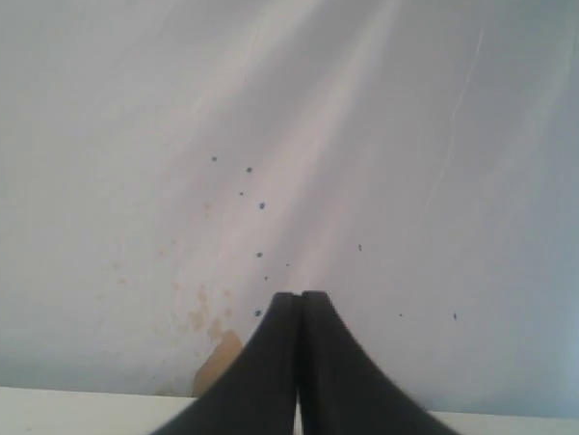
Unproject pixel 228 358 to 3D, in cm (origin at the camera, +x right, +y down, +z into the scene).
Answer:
(-10.4, 24.0, 83.1)

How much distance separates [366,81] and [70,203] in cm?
50.5

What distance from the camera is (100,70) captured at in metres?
0.712

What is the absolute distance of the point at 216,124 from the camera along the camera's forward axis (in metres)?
0.744

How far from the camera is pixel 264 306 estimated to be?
2.679 ft

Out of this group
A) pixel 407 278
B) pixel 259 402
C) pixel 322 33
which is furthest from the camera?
pixel 407 278

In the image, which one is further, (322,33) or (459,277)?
(459,277)

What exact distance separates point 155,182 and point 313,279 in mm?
306

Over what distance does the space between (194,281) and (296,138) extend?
290 mm

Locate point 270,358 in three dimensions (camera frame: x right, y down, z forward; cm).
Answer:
(-0.3, 2.5, 8.5)

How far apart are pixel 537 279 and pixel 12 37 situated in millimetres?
940

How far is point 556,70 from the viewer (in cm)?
77.9

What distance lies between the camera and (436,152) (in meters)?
0.787

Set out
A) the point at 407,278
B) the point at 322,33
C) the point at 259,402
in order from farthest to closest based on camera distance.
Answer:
the point at 407,278
the point at 322,33
the point at 259,402

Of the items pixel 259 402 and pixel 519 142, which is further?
pixel 519 142

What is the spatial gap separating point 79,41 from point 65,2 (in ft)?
0.188

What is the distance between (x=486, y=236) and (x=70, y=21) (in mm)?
751

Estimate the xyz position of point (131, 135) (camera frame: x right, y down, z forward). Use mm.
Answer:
(-245, -127, 736)

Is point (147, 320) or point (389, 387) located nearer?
point (389, 387)

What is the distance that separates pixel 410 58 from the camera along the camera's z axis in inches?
29.51

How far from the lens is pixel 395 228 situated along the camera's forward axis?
80.8cm

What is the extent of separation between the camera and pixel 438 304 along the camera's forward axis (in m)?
0.846

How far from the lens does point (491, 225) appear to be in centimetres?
82.6
